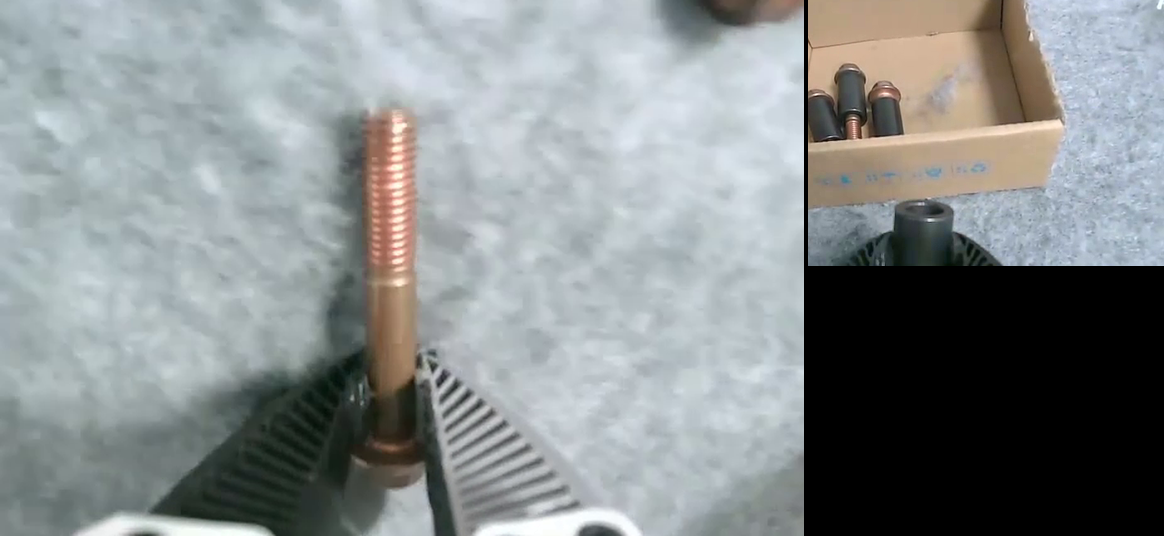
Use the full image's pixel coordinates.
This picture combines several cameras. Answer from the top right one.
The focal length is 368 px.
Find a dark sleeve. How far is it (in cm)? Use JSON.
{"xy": [921, 264], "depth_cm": 11.8}
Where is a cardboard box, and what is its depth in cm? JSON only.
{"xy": [915, 171], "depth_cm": 18.2}
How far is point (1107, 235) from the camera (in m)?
0.186
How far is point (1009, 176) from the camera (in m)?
0.193
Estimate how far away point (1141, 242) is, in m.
0.183
